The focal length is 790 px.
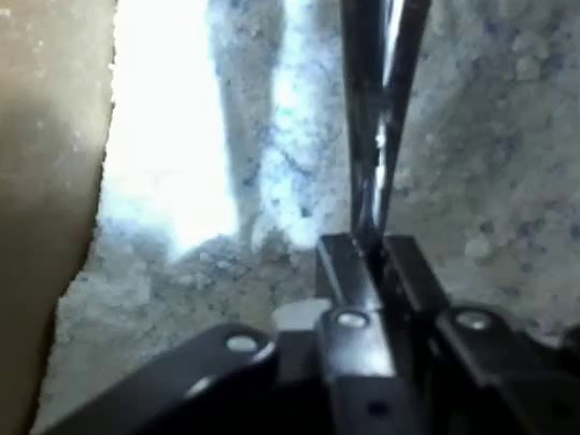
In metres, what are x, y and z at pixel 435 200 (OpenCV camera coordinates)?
(0.034, -0.004, 0.192)

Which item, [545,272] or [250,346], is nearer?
[250,346]

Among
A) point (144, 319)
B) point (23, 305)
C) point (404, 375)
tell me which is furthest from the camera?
point (144, 319)

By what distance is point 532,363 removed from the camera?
11.5 cm

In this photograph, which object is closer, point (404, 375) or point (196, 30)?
point (404, 375)

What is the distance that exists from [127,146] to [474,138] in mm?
85

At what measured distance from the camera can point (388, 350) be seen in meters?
0.121

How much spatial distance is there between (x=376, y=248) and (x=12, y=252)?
77mm

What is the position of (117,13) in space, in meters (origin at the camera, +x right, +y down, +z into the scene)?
(-0.042, -0.049, 0.186)

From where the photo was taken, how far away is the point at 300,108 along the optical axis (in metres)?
0.193

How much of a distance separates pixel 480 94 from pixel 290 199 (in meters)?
0.052

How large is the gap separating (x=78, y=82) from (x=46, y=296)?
0.054m

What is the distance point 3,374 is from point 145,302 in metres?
0.042

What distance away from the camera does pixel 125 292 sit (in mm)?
205

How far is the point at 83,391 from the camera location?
0.205m

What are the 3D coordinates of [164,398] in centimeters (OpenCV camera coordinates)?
(-1.7, 2.4, 10.6)

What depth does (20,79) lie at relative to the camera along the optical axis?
15.1 cm

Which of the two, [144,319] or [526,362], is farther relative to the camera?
[144,319]

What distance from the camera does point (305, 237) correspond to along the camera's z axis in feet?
0.656

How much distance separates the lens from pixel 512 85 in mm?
184

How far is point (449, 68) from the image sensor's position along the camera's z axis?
0.185 metres

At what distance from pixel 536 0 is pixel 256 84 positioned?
0.216ft

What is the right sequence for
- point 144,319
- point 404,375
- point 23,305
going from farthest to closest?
point 144,319 → point 23,305 → point 404,375
